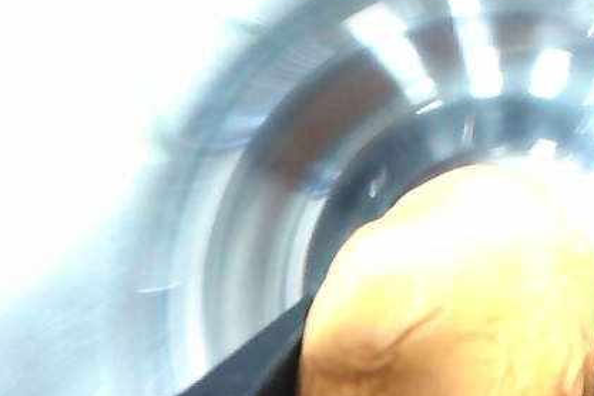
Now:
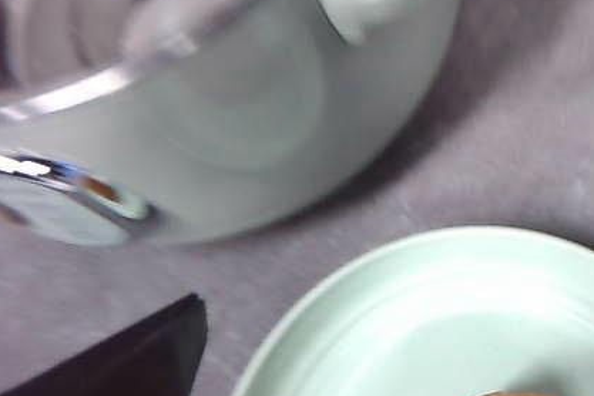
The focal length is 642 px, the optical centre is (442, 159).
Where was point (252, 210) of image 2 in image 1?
out of view
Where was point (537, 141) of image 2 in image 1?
out of view
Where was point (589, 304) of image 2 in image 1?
out of view
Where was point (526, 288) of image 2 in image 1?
out of view
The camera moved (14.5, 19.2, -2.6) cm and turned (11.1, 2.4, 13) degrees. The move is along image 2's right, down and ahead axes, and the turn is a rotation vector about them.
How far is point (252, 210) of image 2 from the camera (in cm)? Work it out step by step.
Match in image 1: out of view, so can't triangulate
Depth by eye ≈ 25.6 cm
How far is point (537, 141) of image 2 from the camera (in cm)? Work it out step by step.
Match in image 1: out of view, so can't triangulate
Depth by eye ≈ 29.7 cm
